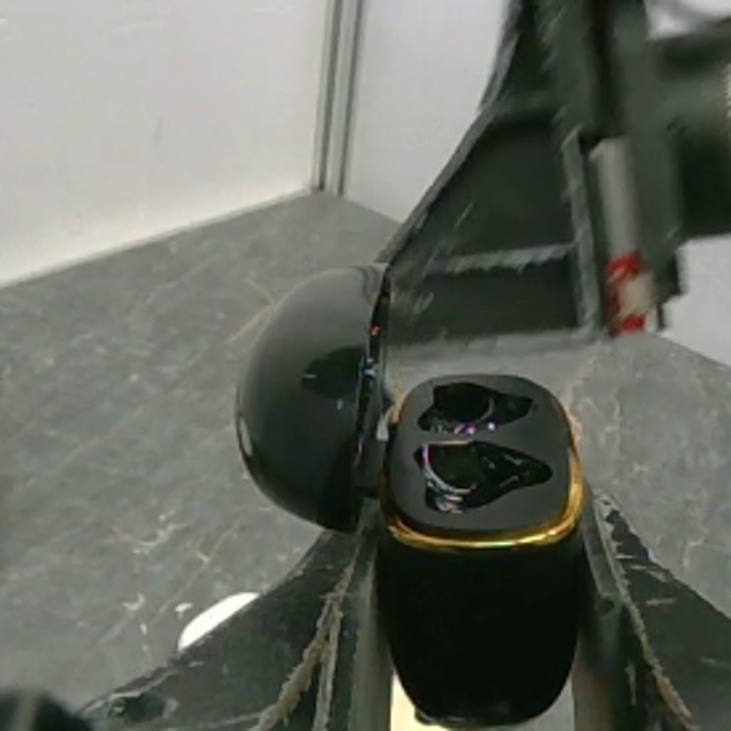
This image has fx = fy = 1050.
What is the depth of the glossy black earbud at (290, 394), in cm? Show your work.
True size ≈ 1.8 cm
Edge pixels: (240, 392), (381, 399)
Apparent size = √((381 - 240)² + (399 - 392)²) = 141 px
Depth = focal length × true size / apparent size = 1050 × 1.8 / 141 = 13.4 cm
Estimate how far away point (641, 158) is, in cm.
25.3
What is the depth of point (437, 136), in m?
1.017
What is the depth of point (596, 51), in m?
0.257
